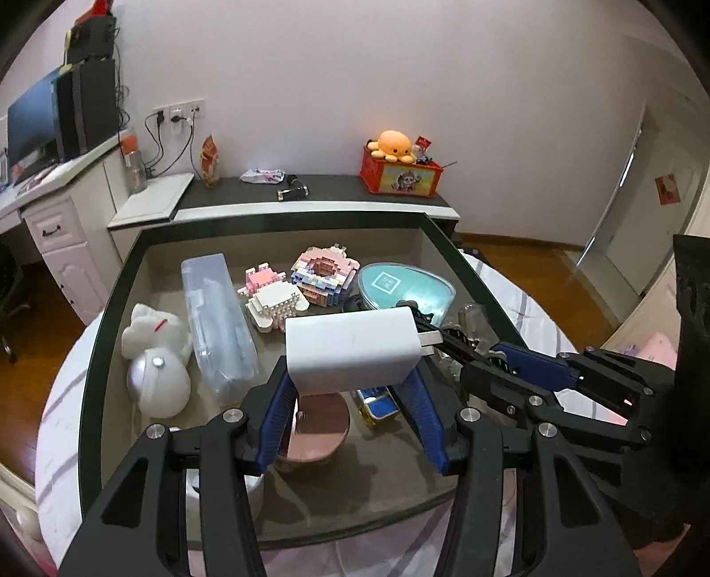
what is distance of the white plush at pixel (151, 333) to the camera approx. 13.4 centimeters
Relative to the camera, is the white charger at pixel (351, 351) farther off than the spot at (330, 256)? nope
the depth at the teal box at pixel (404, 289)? approx. 18.8 centimeters
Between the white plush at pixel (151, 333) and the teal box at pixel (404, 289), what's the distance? approx. 17.0 centimeters
